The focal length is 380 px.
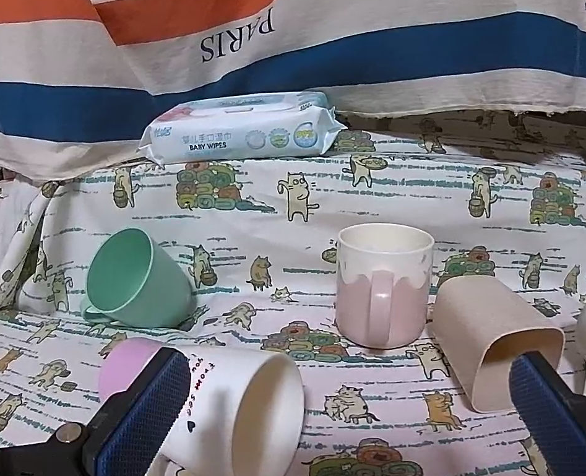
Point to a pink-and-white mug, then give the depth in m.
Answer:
(383, 286), 0.286 m

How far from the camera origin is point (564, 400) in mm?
65

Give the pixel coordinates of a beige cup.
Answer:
(501, 348)

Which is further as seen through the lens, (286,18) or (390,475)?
(286,18)

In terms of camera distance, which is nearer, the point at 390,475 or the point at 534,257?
the point at 390,475

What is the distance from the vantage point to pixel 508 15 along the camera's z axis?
304 mm

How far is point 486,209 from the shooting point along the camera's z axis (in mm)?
372

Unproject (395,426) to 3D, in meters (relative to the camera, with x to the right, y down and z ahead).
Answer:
(0.064, 0.125, 0.222)

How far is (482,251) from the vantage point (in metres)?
0.397

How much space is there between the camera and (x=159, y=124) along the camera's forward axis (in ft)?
1.238

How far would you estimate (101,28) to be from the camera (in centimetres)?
35.3

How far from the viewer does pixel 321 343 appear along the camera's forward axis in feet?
1.072

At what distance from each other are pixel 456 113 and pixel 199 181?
37.2cm

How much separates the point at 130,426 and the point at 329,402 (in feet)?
0.662

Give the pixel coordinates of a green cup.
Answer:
(139, 280)

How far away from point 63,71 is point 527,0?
513 mm

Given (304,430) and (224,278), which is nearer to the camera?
(304,430)

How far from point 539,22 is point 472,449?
40.3 centimetres

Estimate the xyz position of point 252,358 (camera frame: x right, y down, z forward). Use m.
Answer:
(-0.020, 0.058, 0.177)

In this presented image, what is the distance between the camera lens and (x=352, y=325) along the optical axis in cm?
31.5
